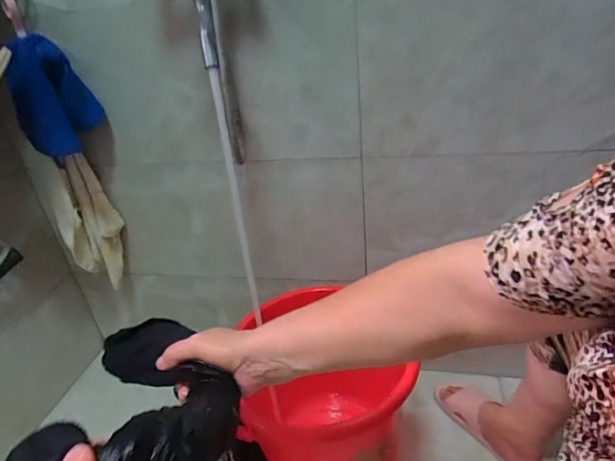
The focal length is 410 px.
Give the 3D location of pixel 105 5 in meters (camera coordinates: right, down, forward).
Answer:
(-0.395, -0.440, 0.802)

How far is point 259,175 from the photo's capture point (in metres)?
0.88

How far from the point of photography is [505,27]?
0.63 metres

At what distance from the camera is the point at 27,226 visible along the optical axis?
3.525 ft

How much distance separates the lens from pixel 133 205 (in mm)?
1040

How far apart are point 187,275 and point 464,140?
2.456 ft

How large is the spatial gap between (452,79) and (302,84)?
26.7cm

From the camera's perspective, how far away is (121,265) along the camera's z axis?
3.584ft

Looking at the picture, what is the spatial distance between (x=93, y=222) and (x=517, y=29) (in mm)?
966

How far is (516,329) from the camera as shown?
0.35 metres

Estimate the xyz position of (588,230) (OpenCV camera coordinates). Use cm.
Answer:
(18.1, 0.0, 26.2)

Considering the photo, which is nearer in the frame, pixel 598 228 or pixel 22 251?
pixel 598 228

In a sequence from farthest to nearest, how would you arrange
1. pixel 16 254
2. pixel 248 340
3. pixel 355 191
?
pixel 16 254, pixel 355 191, pixel 248 340

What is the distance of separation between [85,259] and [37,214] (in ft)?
0.73

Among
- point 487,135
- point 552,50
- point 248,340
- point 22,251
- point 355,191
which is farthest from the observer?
point 22,251

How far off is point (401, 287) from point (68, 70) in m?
0.81

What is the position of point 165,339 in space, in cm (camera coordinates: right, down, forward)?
(-17.1, 13.2, 49.1)

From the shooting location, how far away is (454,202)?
817 millimetres

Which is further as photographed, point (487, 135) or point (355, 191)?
point (355, 191)

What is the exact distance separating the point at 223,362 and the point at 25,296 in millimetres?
901

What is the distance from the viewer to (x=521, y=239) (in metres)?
0.31

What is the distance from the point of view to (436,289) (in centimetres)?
38.0

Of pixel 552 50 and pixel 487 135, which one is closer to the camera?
pixel 552 50
